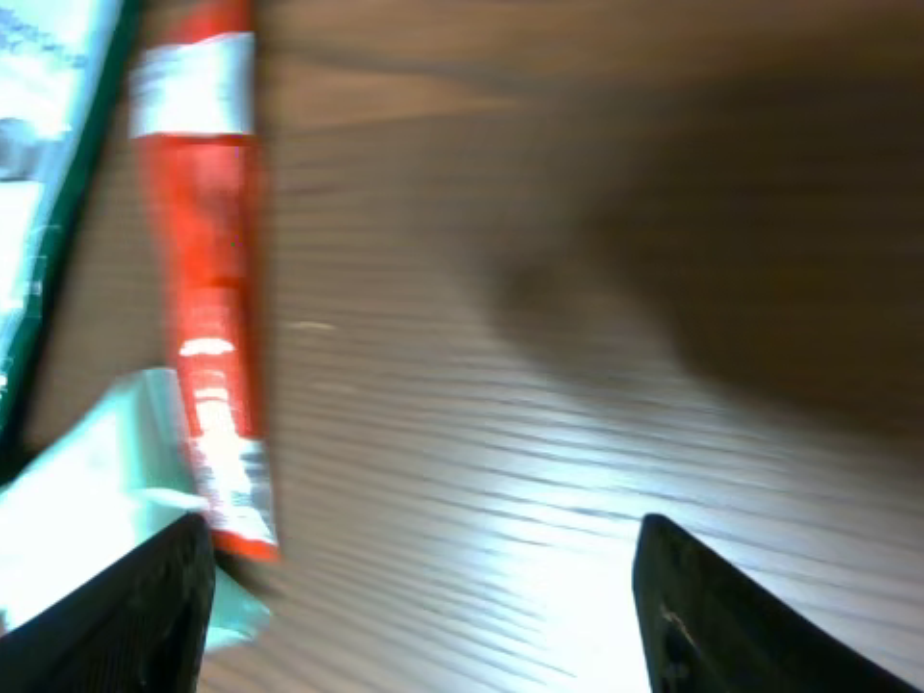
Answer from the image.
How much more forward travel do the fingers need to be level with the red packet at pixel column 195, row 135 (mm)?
99
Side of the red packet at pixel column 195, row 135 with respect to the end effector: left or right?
left
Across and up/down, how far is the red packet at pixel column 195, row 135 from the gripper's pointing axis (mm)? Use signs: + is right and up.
[-59, 53]
